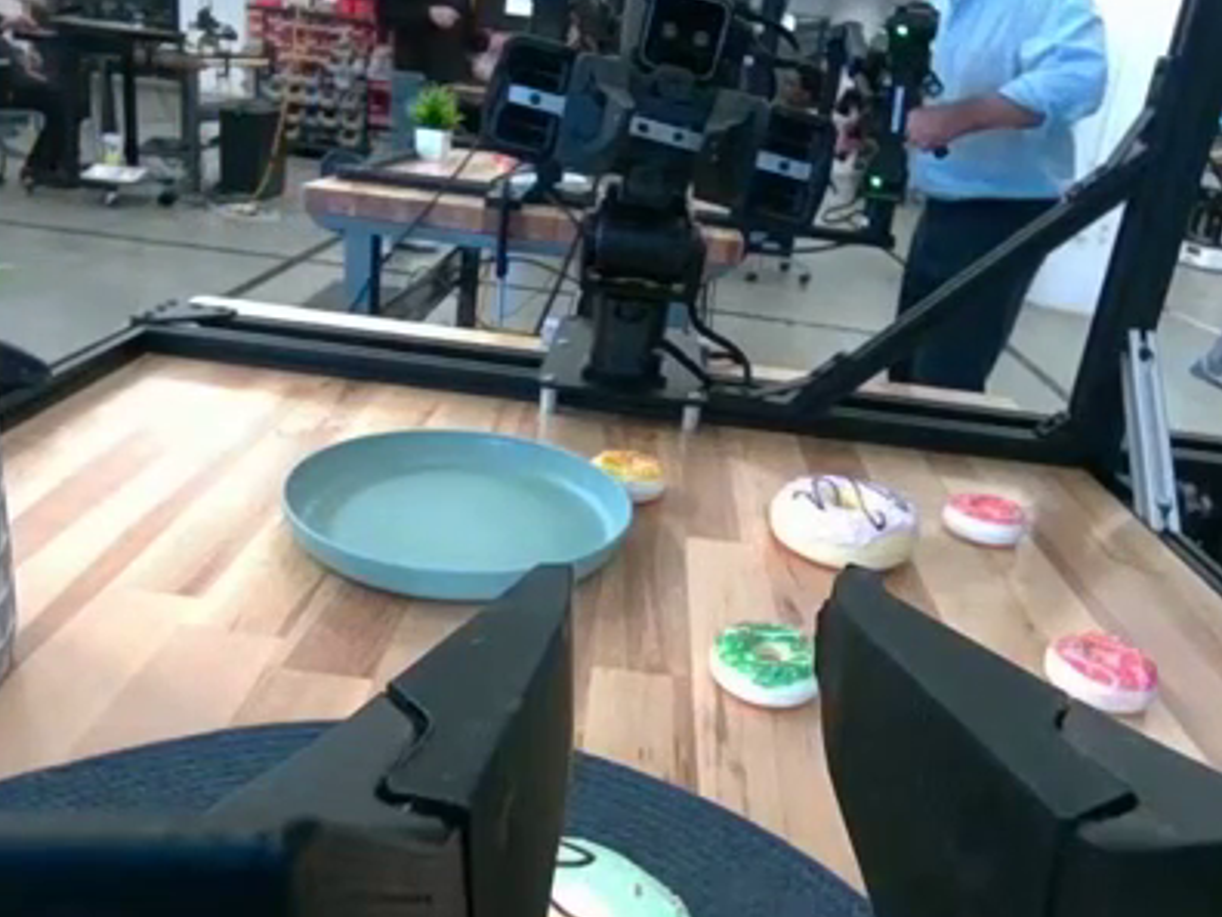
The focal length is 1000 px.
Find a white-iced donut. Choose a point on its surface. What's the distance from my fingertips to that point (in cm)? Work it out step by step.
Where the fingertips would meet: at (714, 623), depth ~ 11.0 cm
White-iced donut: at (843, 520), depth ~ 57.7 cm
Ahead = object depth - fingertip depth = 57.7 - 11.0 = 46.7 cm
Right of the fingertips ~ 11.8 cm
Down from the fingertips ~ 2.3 cm
Distance = sqrt(ahead**2 + right**2 + down**2) = sqrt(46.7**2 + 11.8**2 + 2.3**2) = 48.2 cm
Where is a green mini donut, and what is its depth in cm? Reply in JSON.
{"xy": [760, 653], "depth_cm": 44.5}
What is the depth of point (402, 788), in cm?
6.1
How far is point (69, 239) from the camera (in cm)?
417.6
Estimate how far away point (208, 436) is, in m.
0.637
